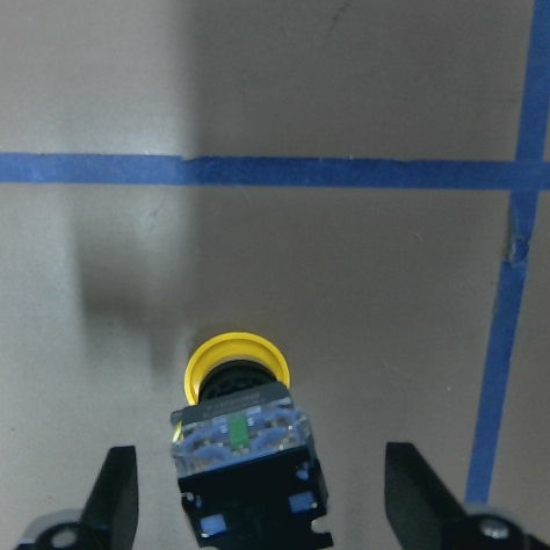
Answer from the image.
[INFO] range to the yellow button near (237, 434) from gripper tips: 0.026m
